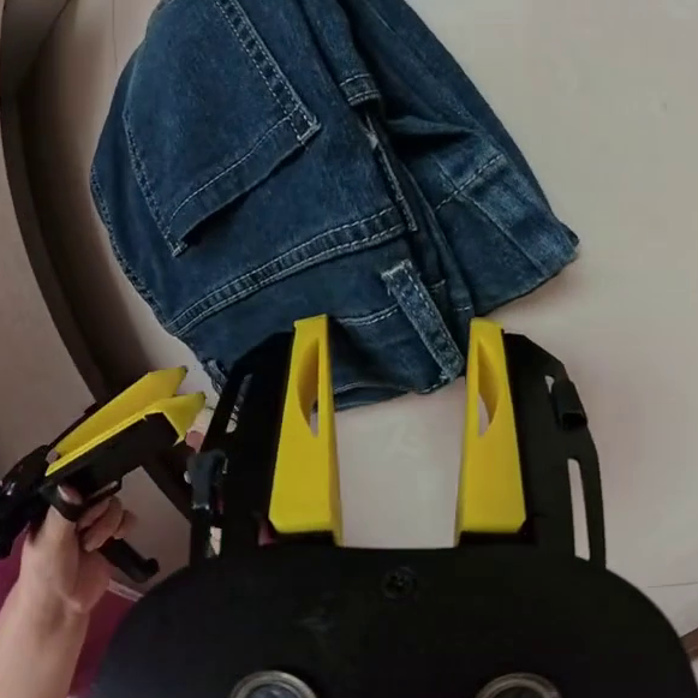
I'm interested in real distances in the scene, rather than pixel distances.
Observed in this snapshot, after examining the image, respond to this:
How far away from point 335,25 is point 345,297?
106mm

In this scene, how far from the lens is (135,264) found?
0.607 ft

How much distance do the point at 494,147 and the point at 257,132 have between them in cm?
9.2

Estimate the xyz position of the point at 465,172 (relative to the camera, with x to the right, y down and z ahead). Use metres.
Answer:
(0.043, -0.067, 0.111)

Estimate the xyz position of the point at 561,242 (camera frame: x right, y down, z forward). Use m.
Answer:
(0.078, -0.039, 0.104)

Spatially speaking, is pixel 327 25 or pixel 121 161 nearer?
pixel 327 25

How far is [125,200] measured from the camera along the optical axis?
0.168 m

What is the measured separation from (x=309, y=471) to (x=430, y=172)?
0.112m

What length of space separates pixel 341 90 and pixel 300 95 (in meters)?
0.015

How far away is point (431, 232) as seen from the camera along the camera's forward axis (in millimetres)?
121

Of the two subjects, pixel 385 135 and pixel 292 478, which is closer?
pixel 292 478

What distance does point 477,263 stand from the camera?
0.416 ft

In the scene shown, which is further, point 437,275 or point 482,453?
point 437,275

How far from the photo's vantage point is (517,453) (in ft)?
0.223

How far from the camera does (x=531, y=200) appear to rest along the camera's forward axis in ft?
0.340

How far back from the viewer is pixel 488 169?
0.349 ft

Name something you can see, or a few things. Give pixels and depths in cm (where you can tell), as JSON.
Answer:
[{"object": "folded blue denim jeans", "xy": [302, 163], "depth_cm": 11.4}, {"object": "pale tiled floor", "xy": [686, 127]}]

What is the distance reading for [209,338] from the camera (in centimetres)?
18.9
